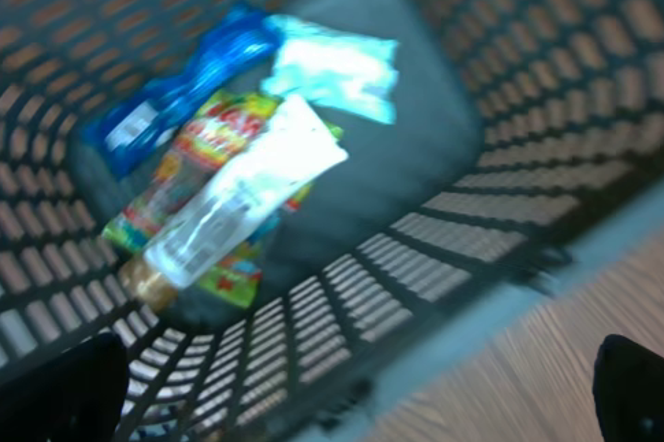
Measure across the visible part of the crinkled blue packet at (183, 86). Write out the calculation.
Actual size ~ 18.8 cm
Endpoints: (102, 154), (266, 18)
Size in the image = sqrt((266 - 102)**2 + (154 - 18)**2) = 213 px
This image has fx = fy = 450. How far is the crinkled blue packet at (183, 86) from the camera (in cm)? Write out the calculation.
Distance from the camera = focal length * actual size / size in the image = 450 * 18.8 / 213 = 39.7 cm
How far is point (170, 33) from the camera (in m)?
0.350
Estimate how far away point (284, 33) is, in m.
0.390
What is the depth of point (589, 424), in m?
0.482
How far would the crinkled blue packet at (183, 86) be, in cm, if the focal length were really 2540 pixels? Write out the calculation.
Distance from the camera = focal length * actual size / size in the image = 2540 * 18.8 / 213 = 224.2 cm
